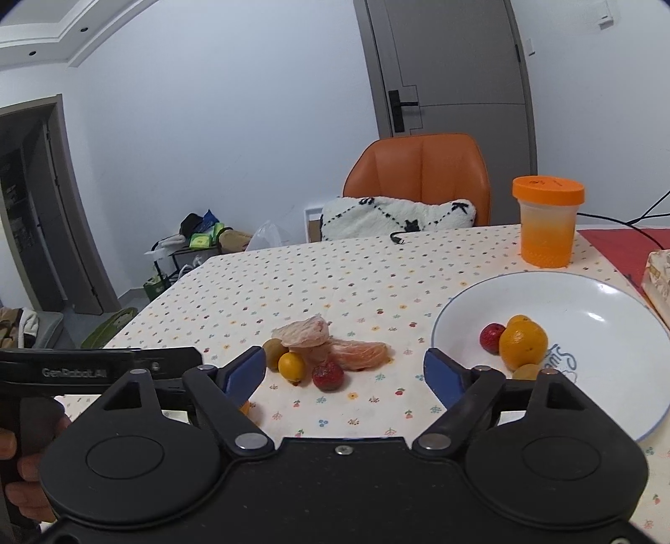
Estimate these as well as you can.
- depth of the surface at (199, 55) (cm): 145
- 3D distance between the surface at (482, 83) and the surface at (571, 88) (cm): 57
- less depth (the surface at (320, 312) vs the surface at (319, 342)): surface at (319, 342)
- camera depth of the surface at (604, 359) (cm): 18
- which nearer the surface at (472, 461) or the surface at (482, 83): surface at (472, 461)
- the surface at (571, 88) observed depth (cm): 87
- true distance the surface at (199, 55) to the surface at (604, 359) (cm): 224
